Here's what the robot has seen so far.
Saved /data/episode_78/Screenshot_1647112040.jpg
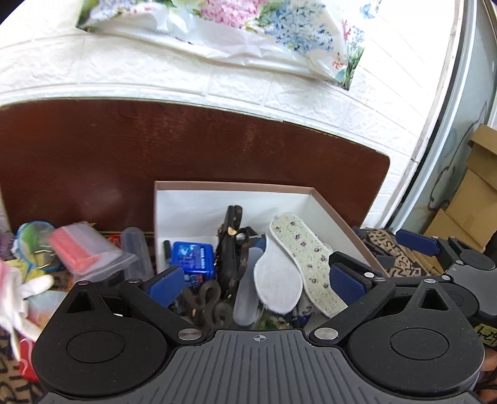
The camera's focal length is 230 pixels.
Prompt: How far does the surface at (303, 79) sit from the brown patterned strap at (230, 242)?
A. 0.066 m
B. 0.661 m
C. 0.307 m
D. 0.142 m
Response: C

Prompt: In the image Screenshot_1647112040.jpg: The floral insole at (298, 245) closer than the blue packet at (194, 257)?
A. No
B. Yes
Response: A

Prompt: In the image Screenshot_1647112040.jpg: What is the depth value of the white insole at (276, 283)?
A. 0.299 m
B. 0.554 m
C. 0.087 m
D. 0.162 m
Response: A

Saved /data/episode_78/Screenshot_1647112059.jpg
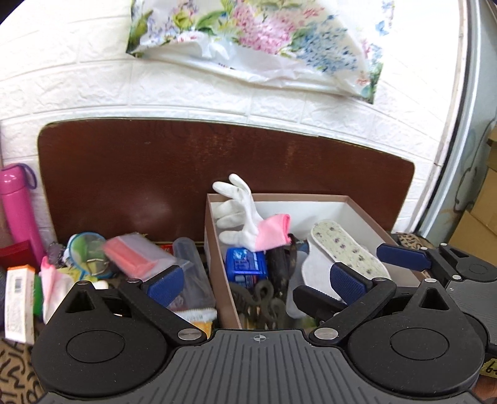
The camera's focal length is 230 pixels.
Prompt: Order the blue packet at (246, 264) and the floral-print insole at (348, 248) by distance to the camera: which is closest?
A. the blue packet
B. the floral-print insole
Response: A

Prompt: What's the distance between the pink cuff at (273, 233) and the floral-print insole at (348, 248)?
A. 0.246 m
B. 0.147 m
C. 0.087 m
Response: B

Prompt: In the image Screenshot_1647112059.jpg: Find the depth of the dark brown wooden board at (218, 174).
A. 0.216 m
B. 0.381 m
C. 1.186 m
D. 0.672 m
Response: B

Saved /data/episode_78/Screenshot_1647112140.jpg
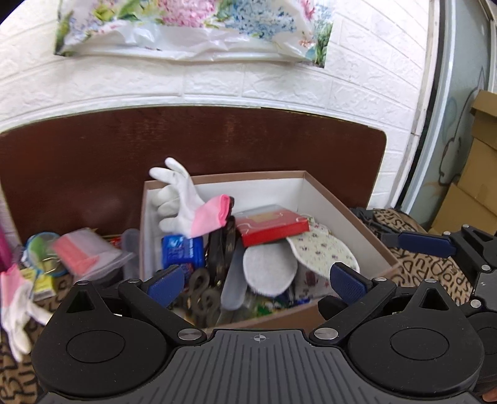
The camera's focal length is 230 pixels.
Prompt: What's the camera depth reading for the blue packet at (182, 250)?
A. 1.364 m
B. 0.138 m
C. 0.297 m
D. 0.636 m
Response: C

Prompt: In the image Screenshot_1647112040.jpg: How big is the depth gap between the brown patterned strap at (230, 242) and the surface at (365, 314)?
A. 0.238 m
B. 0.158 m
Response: A

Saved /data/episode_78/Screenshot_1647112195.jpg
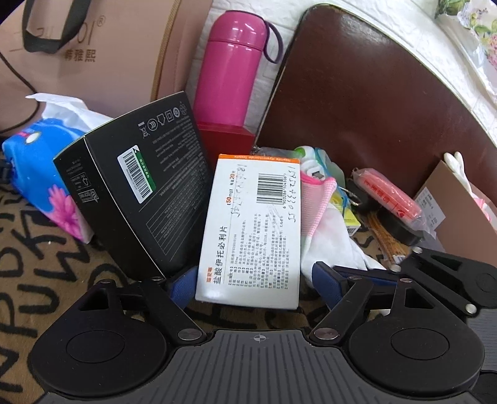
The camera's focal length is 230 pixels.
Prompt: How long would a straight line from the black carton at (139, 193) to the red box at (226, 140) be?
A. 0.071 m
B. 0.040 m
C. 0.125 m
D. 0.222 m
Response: C

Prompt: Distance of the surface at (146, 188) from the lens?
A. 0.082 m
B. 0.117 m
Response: B

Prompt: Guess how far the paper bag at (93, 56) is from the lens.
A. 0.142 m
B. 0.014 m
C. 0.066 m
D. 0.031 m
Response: A

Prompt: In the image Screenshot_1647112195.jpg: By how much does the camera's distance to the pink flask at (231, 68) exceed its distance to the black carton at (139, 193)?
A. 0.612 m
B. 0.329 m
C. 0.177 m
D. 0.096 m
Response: D

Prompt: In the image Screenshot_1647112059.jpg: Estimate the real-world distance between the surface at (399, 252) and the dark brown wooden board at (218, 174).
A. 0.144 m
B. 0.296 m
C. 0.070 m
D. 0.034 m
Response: B

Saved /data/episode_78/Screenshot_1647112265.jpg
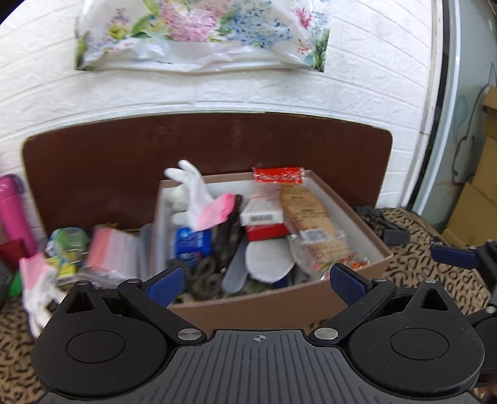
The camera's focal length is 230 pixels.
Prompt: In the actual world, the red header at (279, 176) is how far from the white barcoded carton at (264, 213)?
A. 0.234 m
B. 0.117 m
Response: B

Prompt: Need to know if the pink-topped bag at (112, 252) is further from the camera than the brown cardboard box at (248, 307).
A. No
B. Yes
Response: B

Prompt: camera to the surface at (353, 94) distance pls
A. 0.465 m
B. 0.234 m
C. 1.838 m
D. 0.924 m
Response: A

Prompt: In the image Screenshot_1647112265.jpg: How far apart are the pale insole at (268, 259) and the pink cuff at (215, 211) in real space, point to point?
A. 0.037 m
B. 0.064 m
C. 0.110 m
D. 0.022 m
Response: C

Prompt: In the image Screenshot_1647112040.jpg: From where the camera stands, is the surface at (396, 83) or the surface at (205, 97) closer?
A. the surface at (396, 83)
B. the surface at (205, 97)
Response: B

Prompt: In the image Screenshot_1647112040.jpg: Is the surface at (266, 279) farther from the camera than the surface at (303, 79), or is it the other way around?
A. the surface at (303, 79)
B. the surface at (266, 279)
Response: A

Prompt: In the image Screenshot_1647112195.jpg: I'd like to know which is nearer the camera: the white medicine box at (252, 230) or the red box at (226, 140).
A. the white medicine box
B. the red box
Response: A

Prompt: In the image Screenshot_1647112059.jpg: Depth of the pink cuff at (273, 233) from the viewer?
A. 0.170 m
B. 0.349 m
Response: B

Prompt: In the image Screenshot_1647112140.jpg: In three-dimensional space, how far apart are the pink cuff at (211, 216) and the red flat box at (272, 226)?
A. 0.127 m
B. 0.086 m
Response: B

